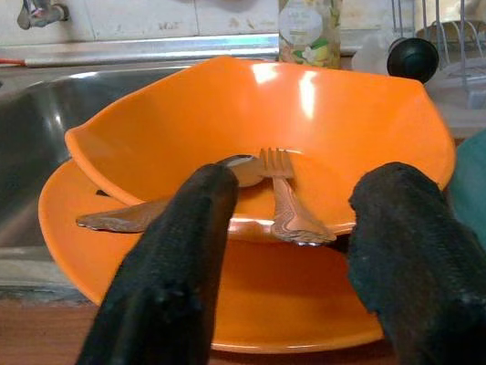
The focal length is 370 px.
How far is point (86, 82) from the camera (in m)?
0.55
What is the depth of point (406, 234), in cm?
7.2
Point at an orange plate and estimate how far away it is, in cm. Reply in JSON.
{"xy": [350, 122], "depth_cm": 25.1}
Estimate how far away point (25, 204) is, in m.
0.49
